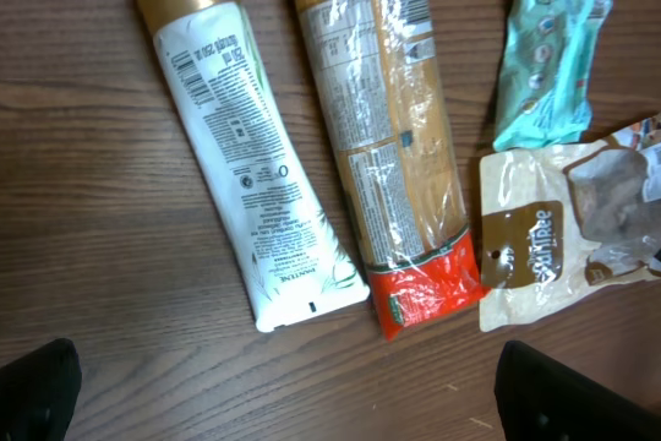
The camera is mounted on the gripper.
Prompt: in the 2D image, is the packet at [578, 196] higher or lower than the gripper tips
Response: higher

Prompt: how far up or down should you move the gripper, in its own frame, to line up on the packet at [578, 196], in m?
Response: 0.047 m down

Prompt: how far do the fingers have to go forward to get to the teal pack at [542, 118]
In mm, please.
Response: 217 mm

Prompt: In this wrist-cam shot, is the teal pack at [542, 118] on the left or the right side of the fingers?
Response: right

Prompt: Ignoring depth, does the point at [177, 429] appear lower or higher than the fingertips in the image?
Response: lower

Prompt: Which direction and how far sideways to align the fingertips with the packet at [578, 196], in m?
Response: 0.235 m to the right

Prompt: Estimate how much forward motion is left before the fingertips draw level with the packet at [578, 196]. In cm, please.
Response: 21.9 cm

